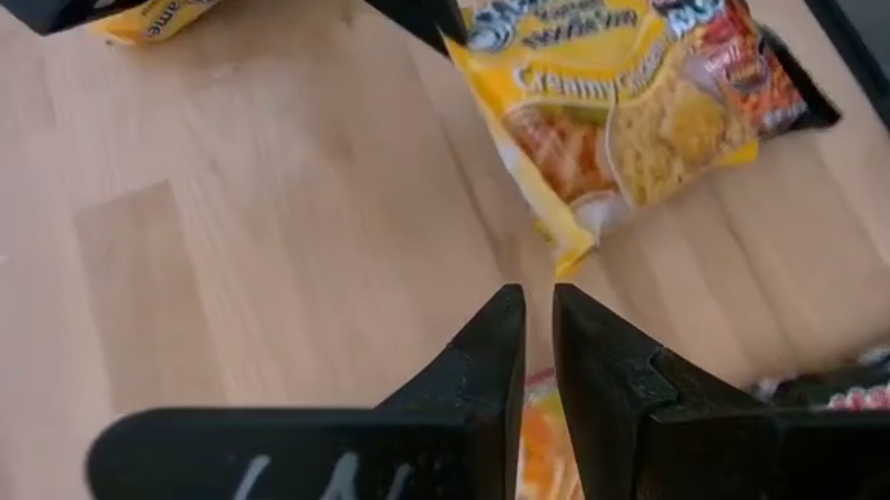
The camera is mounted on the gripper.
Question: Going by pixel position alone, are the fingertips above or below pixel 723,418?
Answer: above

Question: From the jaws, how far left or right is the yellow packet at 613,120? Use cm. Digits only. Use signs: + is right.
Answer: +3.0

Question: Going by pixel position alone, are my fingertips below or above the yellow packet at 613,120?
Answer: below

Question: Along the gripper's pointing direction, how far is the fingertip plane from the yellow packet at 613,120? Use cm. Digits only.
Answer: 7.9

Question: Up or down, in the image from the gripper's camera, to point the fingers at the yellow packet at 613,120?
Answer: up

